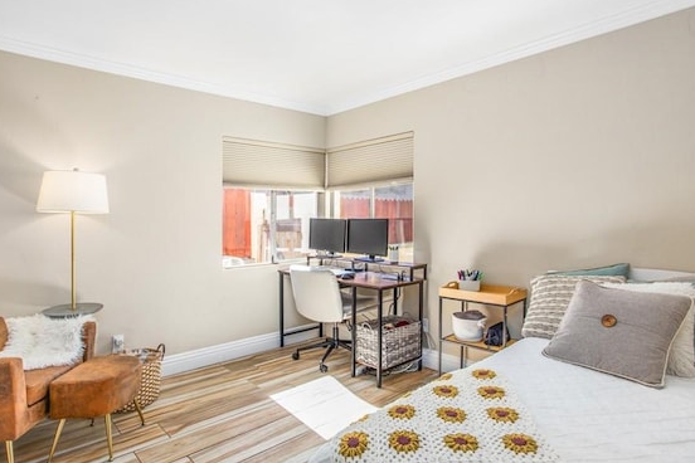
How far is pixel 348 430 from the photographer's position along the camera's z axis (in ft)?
4.42

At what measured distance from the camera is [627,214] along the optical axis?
95.3 inches

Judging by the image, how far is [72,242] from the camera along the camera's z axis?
9.26 feet

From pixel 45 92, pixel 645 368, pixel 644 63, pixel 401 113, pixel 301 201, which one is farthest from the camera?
pixel 301 201

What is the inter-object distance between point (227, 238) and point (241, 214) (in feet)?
0.92

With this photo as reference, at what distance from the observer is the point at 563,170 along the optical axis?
2694 millimetres

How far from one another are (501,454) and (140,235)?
301 centimetres

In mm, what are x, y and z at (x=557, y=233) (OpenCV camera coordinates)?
(1389, 12, 2719)

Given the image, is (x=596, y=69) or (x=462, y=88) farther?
(x=462, y=88)

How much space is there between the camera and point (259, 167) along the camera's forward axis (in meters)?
4.00

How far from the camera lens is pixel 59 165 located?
2894 mm

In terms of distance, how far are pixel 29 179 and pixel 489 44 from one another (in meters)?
3.28

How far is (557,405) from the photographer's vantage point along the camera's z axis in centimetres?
146

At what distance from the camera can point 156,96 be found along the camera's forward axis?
3.31 m

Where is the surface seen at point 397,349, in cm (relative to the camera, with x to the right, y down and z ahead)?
(40, 94, 330)

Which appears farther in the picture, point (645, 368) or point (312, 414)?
point (312, 414)

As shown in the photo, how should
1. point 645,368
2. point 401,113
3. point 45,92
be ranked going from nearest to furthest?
point 645,368 → point 45,92 → point 401,113

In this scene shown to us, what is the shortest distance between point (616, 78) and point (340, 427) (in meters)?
2.71

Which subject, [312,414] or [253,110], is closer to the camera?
[312,414]

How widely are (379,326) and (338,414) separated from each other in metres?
0.71

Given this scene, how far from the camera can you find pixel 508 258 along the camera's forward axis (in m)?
2.99

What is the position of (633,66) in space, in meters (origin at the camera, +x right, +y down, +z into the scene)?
(1.68, -0.97, 2.40)

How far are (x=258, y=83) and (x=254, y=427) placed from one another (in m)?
2.77
